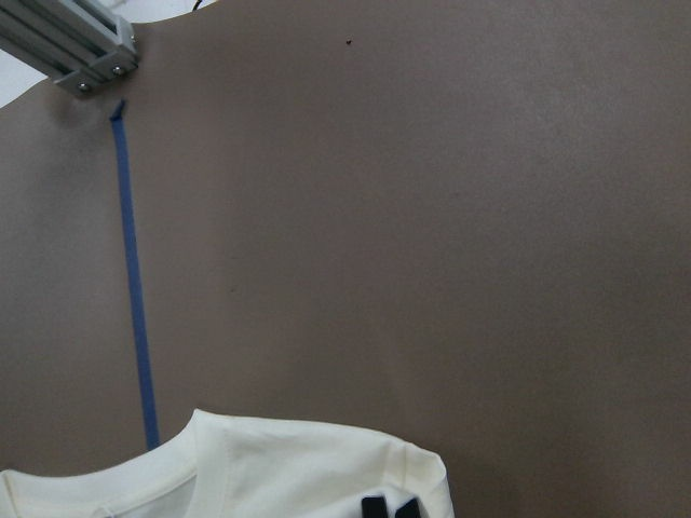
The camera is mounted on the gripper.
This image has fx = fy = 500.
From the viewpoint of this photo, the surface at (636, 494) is 23.0 cm away.
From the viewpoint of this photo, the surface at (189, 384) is 31.7 cm away.
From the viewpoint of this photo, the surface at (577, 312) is 25.2 cm away.
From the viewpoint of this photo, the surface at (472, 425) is 25.8 cm away.
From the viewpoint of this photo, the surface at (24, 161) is 40.4 cm away.
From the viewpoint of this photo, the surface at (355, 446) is 27.3 cm away.
